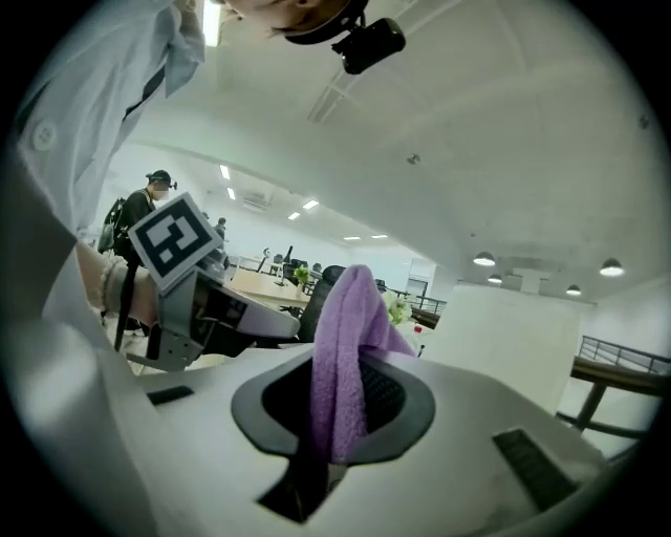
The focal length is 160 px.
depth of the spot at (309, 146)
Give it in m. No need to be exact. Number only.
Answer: 2.1
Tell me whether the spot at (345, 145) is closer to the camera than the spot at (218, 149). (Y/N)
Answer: N.
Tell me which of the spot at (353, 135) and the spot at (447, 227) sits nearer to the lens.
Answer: spot at (353, 135)
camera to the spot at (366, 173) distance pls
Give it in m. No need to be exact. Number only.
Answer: 2.6
